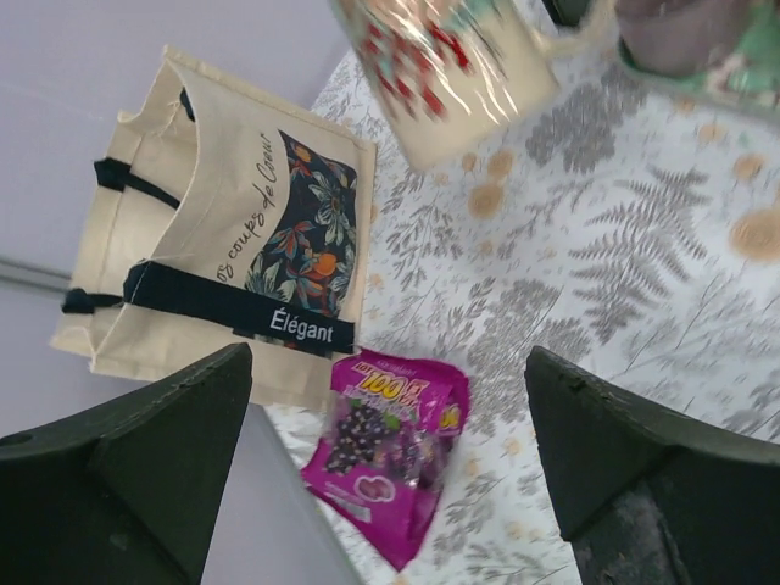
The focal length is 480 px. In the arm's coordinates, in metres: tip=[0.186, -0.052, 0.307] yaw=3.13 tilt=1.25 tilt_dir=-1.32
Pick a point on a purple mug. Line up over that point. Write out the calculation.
Purple mug: pixel (673, 37)
Where the gripper would land: (617, 411)
Gap right in the picture ≈ 0.087 m
Gap up in the picture ≈ 0.266 m
Picture right, in the arm's axes = (cos(yaw), sin(yaw)) = (cos(3.13), sin(3.13)) = (-1.000, 0.012)
Picture up, in the arm's axes = (-sin(yaw), cos(yaw)) = (-0.012, -1.000)
Move = gap right × picture right + gap up × picture up = 0.087 × (-1.000, 0.012) + 0.266 × (-0.012, -1.000) = (-0.090, -0.265) m
Target = tip + move = (0.186, -0.052) + (-0.090, -0.265) = (0.096, -0.317) m
Length of the move = √((-0.090)² + (-0.265)²) = 0.280 m
Lined up to begin with (within 0.02 m)? 0.280 ≥ 0.02, so no
